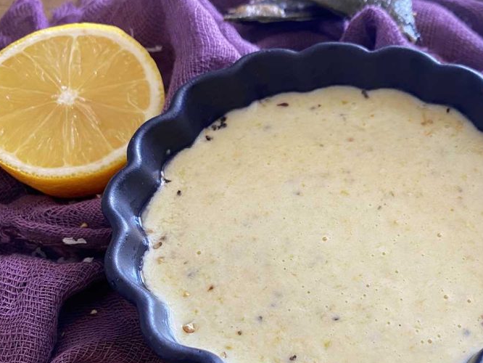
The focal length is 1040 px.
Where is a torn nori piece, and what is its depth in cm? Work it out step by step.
Position in the image: (277, 10)
Opposite edges: (228, 11), (332, 13)
Size in pixels = √((332 − 228)² + (13 − 11)²) = 104 px
True size ≈ 3.6 cm
Depth = focal length × true size ÷ size in pixels = 1040 × 3.6 ÷ 104 = 36.0 cm
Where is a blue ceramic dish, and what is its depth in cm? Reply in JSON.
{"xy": [310, 77], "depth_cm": 32.7}
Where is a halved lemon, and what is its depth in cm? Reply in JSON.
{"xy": [65, 105], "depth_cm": 32.3}
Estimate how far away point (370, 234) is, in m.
0.299
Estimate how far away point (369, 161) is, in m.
0.315
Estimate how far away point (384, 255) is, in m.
0.295
